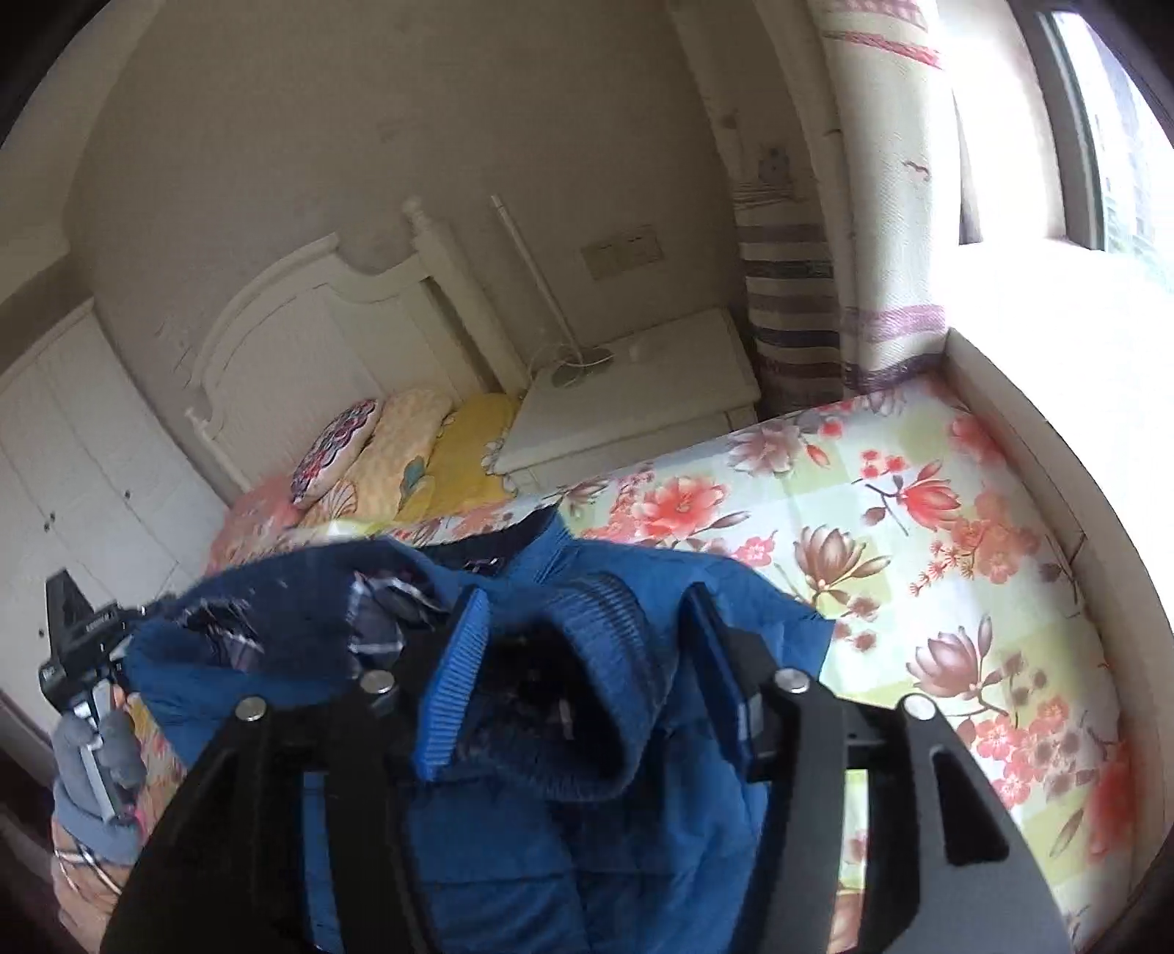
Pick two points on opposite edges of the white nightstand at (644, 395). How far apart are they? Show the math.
Physical size ~ 50.2 cm
Opposite edges: (505, 442), (748, 361)
Size in pixels = sqrt((748 - 505)**2 + (442 - 361)**2) = 256 px
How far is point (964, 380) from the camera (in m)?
0.279
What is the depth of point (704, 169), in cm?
75.2
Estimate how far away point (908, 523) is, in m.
0.266
